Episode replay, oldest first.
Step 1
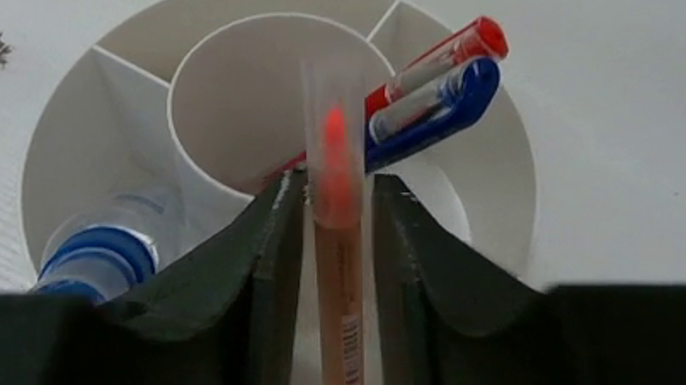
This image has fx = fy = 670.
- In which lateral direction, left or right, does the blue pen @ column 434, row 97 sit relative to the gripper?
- Right.
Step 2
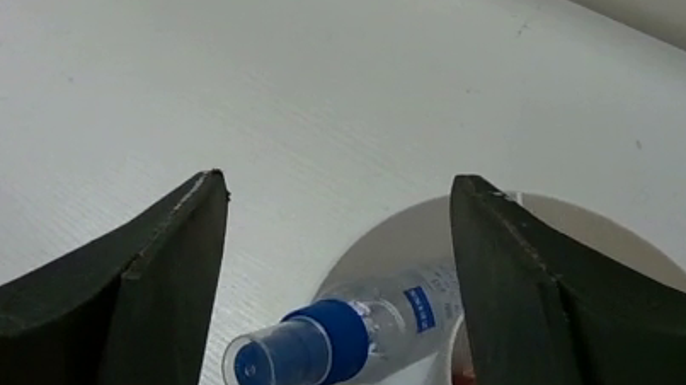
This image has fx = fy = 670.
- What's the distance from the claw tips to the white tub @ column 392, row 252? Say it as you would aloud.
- Eighty-six millimetres.
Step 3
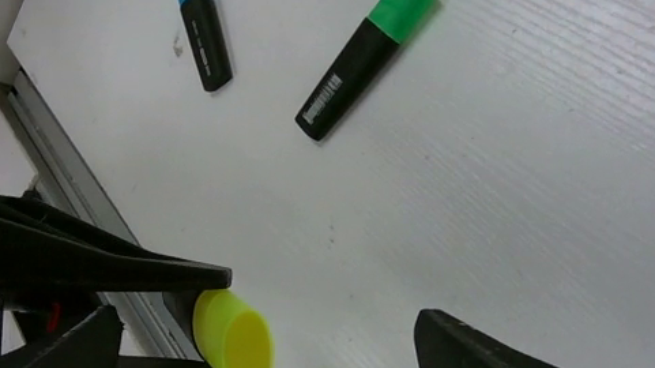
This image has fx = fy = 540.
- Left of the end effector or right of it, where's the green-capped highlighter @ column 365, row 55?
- Right.
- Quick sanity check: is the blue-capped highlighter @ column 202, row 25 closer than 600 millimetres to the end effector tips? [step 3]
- Yes.
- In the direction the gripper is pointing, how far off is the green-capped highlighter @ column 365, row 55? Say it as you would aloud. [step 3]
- One hundred ninety-eight millimetres.
